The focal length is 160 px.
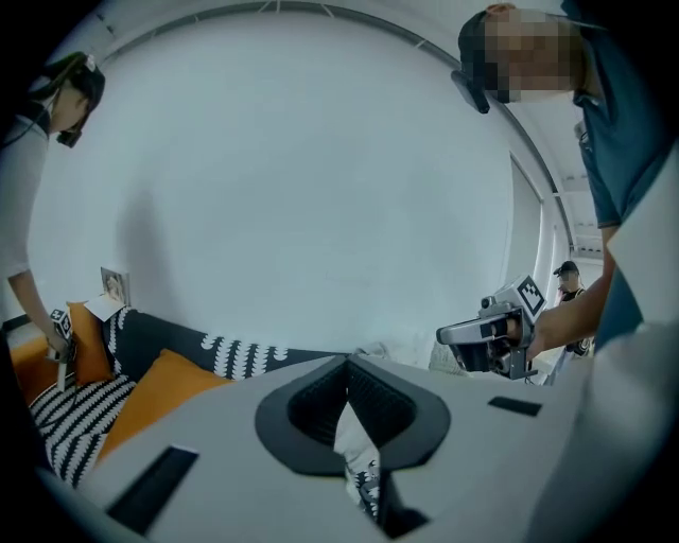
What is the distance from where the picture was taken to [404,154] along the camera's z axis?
0.683m

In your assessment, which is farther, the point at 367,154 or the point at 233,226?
the point at 367,154

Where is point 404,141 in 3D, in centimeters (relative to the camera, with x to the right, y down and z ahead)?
(33.7, -71.5, 68.9)

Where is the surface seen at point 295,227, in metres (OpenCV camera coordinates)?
(-0.162, -0.164, 0.539)

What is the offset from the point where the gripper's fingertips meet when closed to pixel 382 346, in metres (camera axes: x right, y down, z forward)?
(0.156, 0.240, 0.503)

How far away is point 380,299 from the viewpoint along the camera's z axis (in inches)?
25.09

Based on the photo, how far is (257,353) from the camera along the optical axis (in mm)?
497

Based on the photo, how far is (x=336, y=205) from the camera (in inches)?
22.60

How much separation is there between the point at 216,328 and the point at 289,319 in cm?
27.7

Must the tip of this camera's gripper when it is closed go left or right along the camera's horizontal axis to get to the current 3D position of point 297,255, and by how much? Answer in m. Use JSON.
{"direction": "left", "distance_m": 0.162}

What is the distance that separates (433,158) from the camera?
0.747m

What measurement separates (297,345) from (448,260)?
0.806 metres

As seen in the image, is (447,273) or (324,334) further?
(447,273)

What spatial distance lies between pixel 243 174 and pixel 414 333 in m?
0.963

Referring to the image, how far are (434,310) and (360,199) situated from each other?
61.7 cm

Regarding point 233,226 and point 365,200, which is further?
point 365,200

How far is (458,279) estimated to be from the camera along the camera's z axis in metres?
0.763

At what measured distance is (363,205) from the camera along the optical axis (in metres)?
0.609

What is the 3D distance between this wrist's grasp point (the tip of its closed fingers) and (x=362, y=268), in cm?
51.0

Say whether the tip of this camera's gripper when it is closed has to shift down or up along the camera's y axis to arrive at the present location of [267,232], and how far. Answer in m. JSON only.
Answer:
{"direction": "up", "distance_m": 0.196}

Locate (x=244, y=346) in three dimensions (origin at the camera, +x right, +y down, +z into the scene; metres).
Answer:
(-0.350, 0.260, 0.500)

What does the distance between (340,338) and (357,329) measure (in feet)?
0.252

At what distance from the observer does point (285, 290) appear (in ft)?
1.788

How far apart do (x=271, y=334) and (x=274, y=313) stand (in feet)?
0.273

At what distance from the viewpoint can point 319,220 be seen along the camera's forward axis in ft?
1.831
